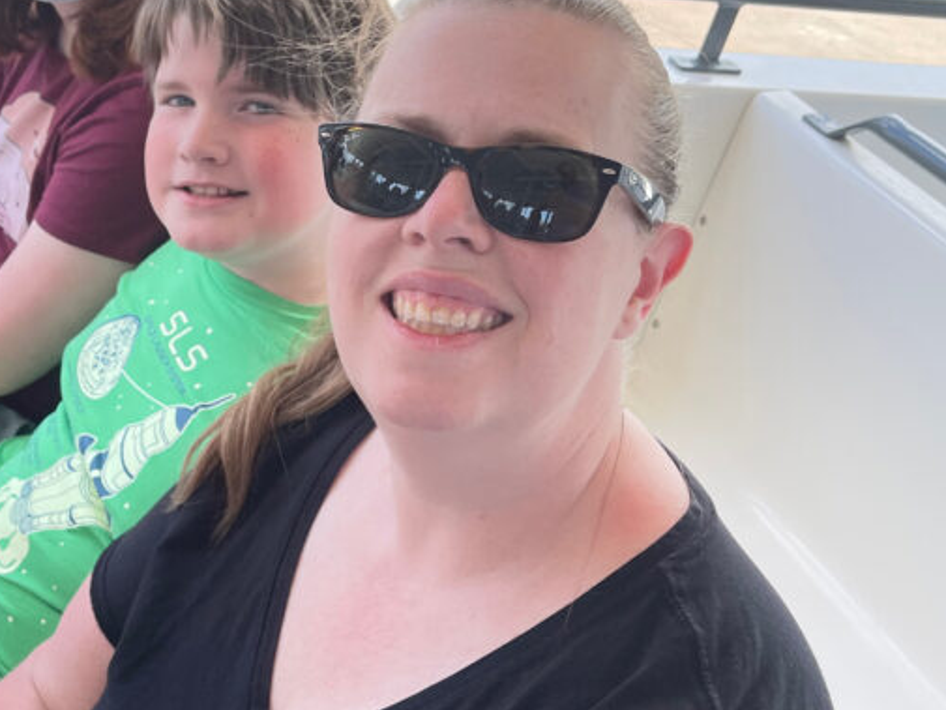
Taking its longest dimension, the black sunglasses near (489,171) measures about 16 cm.
